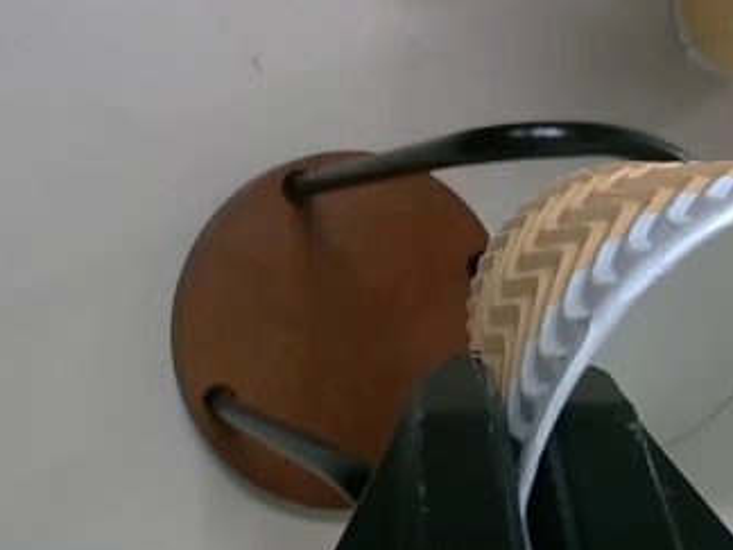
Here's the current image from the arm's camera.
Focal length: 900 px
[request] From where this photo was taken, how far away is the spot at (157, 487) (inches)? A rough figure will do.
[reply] ~10 in
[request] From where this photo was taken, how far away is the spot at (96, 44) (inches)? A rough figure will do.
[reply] ~9 in
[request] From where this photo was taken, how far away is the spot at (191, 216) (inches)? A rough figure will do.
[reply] ~10 in
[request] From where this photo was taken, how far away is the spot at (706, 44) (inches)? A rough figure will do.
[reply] ~12 in
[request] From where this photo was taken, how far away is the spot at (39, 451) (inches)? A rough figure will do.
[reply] ~9 in
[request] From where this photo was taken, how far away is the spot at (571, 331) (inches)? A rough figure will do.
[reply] ~3 in
